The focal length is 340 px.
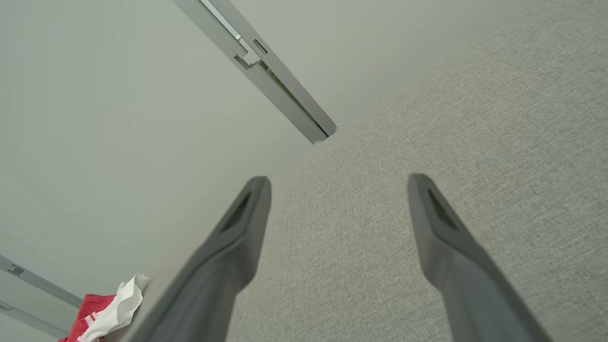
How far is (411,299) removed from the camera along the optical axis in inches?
8.59

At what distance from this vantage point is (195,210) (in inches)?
37.21

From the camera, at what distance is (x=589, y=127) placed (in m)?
0.21

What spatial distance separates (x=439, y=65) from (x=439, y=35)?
12.63 inches

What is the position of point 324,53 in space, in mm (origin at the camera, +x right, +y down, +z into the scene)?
(43, -243, 702)

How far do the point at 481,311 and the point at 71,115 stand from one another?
0.92 m

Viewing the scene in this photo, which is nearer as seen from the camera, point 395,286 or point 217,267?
point 217,267

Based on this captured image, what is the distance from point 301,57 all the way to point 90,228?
2.520 ft

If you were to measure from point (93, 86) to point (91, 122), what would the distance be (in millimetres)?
93

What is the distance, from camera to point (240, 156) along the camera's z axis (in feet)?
2.77

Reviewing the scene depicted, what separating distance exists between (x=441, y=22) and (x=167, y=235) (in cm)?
88.8

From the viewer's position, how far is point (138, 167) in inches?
34.27

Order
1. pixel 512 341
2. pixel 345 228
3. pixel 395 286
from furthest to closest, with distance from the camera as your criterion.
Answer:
pixel 345 228 → pixel 395 286 → pixel 512 341

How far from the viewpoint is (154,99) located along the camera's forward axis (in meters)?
0.77

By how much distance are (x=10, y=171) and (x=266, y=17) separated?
747 mm

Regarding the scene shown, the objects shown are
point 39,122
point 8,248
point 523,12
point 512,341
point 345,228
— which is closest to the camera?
point 512,341

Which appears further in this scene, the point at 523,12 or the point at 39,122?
the point at 39,122

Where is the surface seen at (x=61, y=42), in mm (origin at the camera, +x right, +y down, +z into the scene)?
(-483, -256, 691)

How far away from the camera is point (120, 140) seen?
82.5cm

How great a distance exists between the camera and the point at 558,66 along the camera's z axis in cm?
26.2

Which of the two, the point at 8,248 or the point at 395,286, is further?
the point at 8,248

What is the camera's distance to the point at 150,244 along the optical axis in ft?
3.38

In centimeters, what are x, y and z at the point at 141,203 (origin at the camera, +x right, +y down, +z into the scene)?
(-43.1, 8.4, 93.6)
